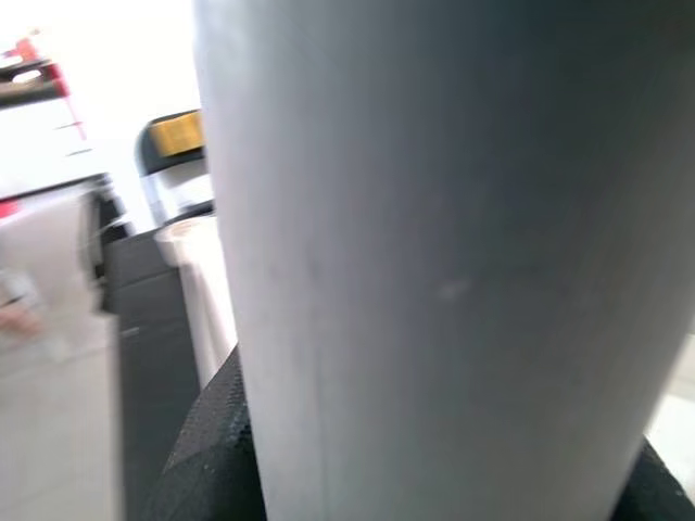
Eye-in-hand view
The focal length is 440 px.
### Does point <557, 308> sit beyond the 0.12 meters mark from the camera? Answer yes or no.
no

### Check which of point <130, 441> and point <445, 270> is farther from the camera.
point <130, 441>

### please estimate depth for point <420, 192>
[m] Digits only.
0.048

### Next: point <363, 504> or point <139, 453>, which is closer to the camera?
point <363, 504>

